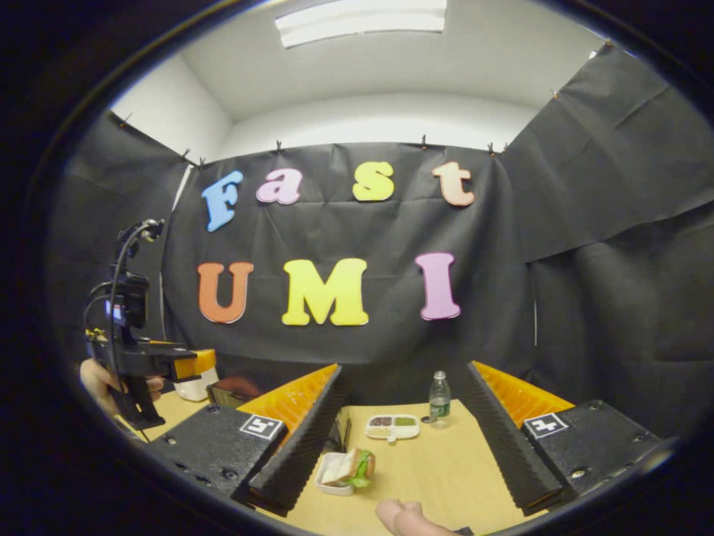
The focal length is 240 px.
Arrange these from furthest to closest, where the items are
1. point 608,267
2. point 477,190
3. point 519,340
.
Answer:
point 477,190
point 519,340
point 608,267

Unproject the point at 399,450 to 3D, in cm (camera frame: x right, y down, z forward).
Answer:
(7.9, 53.7, 44.7)

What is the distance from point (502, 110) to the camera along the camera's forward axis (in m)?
1.282

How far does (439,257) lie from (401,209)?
0.992 ft

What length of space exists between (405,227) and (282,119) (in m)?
1.401

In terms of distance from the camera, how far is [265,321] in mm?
936

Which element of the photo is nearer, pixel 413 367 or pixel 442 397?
pixel 442 397

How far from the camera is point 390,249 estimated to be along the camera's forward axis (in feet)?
3.292

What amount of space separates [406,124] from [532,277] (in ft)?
4.290

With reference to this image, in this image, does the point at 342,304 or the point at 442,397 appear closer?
the point at 442,397

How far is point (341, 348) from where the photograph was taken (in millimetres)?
913

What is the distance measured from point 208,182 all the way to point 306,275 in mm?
810

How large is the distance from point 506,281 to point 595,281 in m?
0.448

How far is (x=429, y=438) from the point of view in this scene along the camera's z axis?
0.481 metres

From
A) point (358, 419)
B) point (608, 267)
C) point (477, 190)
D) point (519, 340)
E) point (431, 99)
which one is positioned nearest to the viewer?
point (608, 267)

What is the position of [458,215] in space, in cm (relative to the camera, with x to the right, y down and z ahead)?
(45.6, -27.8, 100.4)

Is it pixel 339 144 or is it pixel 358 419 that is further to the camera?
pixel 339 144

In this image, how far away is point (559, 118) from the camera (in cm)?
50.1

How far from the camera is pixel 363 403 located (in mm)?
842

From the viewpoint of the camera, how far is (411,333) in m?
0.897

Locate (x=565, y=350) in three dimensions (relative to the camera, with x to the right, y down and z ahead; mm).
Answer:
(754, 354, 586)

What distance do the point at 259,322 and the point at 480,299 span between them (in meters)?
0.952

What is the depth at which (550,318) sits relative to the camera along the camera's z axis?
71.4 centimetres
